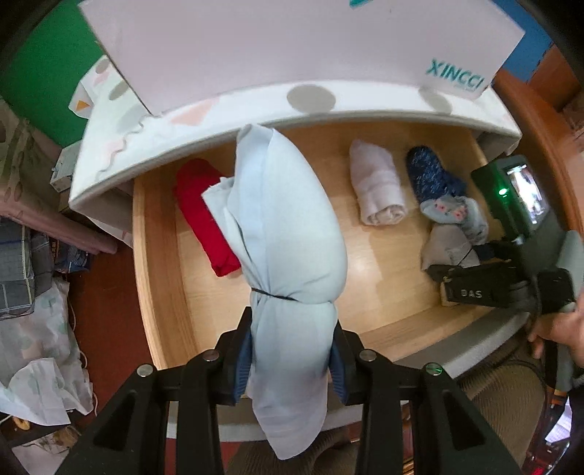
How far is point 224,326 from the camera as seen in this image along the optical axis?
0.238 metres

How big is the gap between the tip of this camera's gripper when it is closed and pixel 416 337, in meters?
0.129

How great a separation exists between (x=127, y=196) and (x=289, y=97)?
0.639 feet

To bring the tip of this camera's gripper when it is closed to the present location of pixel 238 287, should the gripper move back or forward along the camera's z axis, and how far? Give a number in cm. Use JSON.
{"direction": "forward", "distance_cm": 11.5}

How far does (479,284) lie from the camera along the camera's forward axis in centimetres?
12.3

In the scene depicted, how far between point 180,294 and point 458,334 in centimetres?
30.3

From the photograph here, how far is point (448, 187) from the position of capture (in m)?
0.235

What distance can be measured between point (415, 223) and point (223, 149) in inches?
10.80

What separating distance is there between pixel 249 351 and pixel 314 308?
3.5 centimetres

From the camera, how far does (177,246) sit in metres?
0.254

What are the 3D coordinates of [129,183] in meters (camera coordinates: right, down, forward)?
(-0.180, -0.076, 0.197)

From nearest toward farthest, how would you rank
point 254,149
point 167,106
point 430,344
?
point 254,149 → point 167,106 → point 430,344

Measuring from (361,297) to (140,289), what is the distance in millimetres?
234

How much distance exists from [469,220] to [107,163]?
13.91 inches

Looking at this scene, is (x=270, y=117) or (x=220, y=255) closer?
(x=270, y=117)

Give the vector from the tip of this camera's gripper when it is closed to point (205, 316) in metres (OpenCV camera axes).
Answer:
(-0.096, 0.041, 0.109)

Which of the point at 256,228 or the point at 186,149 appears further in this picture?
the point at 186,149

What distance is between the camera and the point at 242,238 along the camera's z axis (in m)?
0.093

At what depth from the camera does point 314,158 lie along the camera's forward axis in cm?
27.3

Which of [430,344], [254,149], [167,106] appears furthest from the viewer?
[430,344]

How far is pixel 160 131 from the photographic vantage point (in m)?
0.123

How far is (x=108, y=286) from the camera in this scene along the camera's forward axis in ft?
1.886

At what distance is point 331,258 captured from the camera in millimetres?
89

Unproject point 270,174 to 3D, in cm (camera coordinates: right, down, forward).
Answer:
(-0.8, -3.1, 8.6)

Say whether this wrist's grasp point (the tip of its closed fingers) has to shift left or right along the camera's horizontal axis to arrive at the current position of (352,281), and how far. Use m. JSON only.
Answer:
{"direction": "right", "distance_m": 0.072}

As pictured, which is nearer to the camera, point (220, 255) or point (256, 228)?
point (256, 228)

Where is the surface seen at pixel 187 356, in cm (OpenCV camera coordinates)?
(-11.2, 11.5, 21.0)
